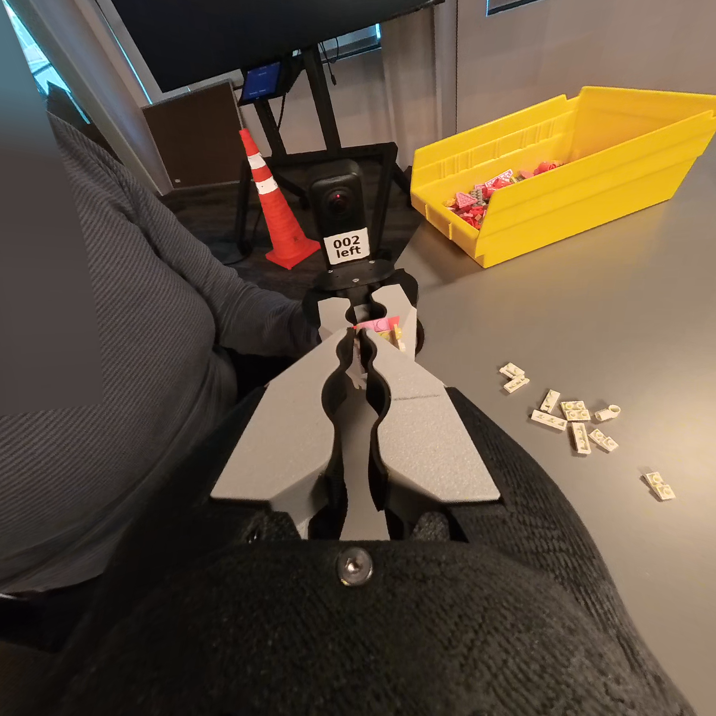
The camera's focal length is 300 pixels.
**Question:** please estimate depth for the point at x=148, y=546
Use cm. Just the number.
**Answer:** 5.6

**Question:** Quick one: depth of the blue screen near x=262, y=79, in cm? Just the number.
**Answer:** 140.6

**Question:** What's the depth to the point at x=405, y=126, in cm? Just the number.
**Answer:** 240.0

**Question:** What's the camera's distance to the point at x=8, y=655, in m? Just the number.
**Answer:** 0.290

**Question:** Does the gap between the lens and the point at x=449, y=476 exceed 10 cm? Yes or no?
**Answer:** no

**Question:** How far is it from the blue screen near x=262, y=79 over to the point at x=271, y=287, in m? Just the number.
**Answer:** 0.971

